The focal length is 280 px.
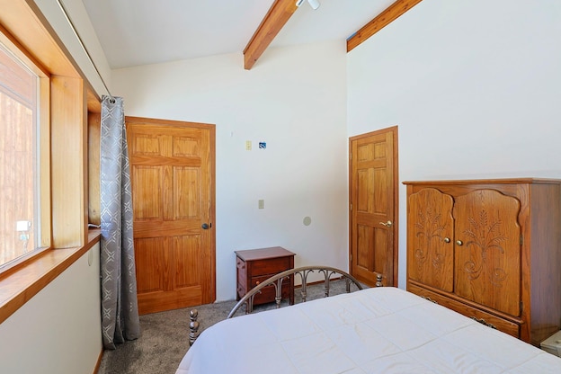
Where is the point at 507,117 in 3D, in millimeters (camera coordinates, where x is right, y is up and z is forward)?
(1848, 567, 2249)

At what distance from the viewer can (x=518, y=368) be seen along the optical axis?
106 centimetres

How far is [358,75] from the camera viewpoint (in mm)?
3821

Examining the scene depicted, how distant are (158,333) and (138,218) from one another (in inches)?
45.6

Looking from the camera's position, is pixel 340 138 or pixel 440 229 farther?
pixel 340 138

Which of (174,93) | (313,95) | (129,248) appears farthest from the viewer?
(313,95)

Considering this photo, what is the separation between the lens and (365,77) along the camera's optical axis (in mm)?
3701

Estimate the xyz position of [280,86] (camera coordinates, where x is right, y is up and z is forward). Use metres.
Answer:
(-0.01, 1.31, 3.60)

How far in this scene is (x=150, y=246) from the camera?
301 cm

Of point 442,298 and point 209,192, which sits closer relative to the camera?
point 442,298

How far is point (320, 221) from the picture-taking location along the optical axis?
12.8ft

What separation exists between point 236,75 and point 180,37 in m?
0.92

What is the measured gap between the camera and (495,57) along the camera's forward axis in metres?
2.32

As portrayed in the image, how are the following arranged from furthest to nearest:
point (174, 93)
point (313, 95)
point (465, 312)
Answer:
point (313, 95) > point (174, 93) > point (465, 312)

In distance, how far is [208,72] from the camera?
10.5ft

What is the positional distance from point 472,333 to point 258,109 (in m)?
2.97

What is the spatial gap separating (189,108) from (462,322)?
3035mm

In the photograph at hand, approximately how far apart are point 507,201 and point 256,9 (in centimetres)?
240

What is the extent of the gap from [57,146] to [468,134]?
3.24 meters

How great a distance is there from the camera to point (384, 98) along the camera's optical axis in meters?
3.41

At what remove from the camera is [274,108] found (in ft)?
11.7

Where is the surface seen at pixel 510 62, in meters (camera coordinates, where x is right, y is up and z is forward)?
(1.85, 1.00, 2.22)

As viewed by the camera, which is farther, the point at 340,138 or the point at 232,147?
the point at 340,138
